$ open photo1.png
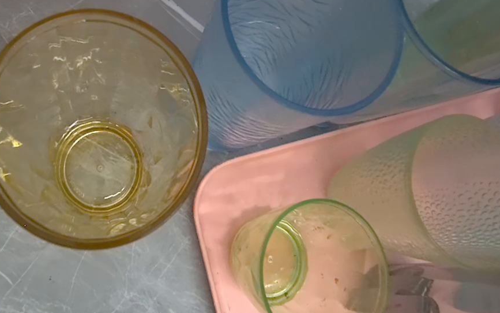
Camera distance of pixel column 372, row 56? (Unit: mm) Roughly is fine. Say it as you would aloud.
One hundred ninety-one millimetres.
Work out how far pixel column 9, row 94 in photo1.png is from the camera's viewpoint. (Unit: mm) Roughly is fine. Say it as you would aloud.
One hundred twenty-nine millimetres.
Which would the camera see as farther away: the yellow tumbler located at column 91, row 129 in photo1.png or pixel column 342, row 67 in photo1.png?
The yellow tumbler located at column 91, row 129 in photo1.png.
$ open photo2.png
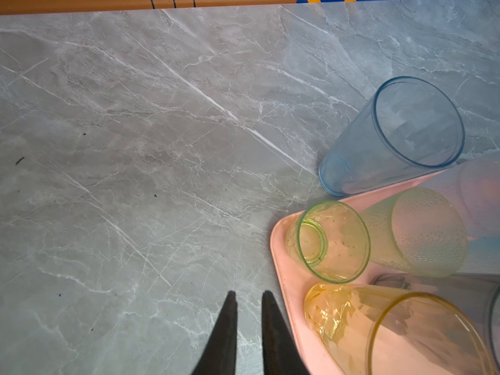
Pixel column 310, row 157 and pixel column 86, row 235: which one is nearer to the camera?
Pixel column 86, row 235.
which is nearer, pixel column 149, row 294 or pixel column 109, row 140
Pixel column 149, row 294.
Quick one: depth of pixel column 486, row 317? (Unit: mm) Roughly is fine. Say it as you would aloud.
One hundred thirty-eight millimetres.
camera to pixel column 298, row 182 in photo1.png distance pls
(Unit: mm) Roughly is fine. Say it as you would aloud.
Three hundred nine millimetres.
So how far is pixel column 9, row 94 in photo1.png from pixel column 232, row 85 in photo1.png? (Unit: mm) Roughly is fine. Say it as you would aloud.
Ninety-one millimetres.
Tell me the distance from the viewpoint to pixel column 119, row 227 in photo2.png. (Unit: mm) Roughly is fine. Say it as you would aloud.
Two hundred fifty-nine millimetres.
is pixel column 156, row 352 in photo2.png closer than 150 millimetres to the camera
No.
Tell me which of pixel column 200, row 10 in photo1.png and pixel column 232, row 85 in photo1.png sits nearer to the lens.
Pixel column 232, row 85 in photo1.png.
